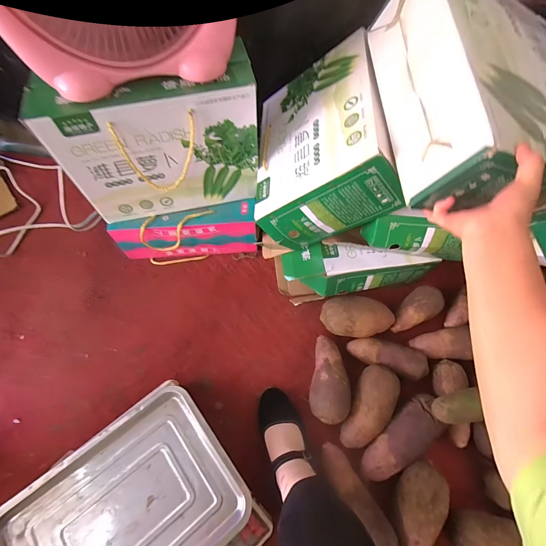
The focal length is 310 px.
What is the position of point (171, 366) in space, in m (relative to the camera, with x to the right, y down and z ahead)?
(-0.226, 0.209, 0.689)

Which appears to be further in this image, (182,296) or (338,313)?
(182,296)

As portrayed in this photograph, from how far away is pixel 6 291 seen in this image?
754 millimetres

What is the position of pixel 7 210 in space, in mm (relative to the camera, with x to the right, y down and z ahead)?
(-738, -174, 858)

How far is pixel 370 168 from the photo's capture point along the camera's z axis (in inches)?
18.89

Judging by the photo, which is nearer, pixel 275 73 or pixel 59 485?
pixel 59 485

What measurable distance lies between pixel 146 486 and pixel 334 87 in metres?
0.79

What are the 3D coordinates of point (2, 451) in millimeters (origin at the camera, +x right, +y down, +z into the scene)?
(-538, 354, 612)

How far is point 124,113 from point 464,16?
0.50 metres

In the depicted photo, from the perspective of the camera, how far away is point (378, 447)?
0.59 metres

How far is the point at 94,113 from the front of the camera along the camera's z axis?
0.48 meters

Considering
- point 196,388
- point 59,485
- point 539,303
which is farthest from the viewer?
point 196,388

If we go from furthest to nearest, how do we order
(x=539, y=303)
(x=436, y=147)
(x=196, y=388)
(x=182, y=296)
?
(x=182, y=296) > (x=196, y=388) > (x=436, y=147) > (x=539, y=303)

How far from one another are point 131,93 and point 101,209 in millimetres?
260

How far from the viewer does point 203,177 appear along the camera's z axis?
643mm

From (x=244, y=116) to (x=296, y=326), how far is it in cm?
46.4

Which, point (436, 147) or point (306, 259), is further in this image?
point (306, 259)

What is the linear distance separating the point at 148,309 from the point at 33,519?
1.330ft

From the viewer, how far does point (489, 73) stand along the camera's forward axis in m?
0.38

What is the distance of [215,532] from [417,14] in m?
0.83

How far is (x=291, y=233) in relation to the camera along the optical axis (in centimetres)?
62.0

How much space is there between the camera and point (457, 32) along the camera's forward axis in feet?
1.27

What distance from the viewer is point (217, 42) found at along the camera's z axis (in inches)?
18.99
